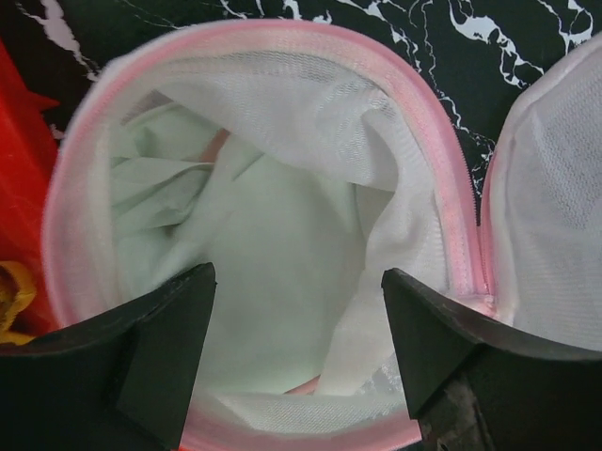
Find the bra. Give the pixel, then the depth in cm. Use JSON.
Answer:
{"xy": [235, 225], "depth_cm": 16.8}

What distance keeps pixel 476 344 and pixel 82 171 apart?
0.404 feet

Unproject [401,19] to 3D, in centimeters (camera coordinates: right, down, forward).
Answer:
(6.0, -12.7, 22.0)

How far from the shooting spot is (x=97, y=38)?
0.189m

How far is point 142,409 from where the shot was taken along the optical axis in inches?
3.40

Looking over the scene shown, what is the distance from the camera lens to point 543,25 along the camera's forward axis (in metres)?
0.240

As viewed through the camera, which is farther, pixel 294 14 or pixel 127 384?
pixel 294 14

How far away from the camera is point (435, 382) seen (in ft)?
0.306

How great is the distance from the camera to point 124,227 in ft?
0.454

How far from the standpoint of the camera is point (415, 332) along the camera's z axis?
0.110m

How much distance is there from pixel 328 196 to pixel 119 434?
0.420ft

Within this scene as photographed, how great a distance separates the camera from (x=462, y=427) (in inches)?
3.10

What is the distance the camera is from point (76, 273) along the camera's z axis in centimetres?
12.6

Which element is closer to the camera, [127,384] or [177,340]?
[127,384]

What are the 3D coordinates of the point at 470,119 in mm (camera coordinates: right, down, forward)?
(112, -73, 242)

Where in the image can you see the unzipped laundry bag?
(404, 179)

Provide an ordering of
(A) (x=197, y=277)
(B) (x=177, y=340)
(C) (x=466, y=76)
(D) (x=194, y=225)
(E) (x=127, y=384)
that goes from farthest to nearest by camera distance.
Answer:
(C) (x=466, y=76)
(D) (x=194, y=225)
(A) (x=197, y=277)
(B) (x=177, y=340)
(E) (x=127, y=384)

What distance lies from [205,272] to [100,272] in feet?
0.121

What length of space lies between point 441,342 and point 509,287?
0.701ft
